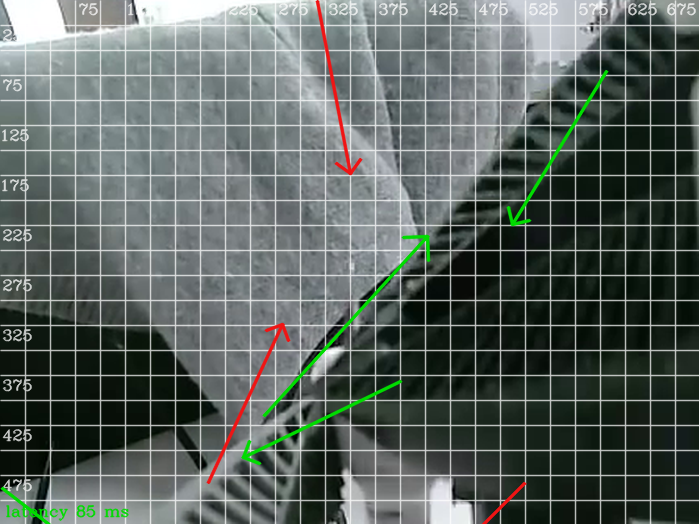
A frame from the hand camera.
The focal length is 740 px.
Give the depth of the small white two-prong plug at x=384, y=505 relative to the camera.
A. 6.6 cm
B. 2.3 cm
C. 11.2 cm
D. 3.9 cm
C
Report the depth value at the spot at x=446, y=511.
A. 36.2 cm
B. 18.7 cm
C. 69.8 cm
A
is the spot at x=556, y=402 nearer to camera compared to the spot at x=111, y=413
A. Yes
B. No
A
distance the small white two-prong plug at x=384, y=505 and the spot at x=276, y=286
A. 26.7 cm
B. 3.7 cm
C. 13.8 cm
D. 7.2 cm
A
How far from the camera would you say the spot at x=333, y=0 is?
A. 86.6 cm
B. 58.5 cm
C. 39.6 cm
C
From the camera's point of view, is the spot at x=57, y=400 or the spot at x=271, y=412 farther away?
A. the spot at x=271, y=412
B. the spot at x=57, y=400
B
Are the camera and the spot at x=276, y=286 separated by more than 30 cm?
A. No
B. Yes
B
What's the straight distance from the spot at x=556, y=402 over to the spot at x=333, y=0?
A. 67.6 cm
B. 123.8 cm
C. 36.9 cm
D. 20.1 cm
C
